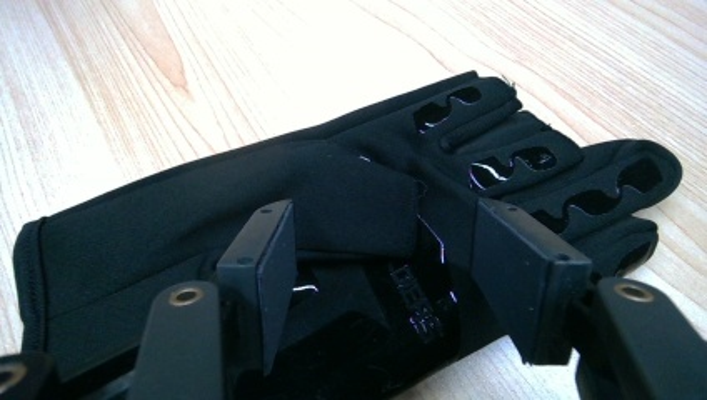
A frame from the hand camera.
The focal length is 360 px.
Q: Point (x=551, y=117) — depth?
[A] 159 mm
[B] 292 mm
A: A
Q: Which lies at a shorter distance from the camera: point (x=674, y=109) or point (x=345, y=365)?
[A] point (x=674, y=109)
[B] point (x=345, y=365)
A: B
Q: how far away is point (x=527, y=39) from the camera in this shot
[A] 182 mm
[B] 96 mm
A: A
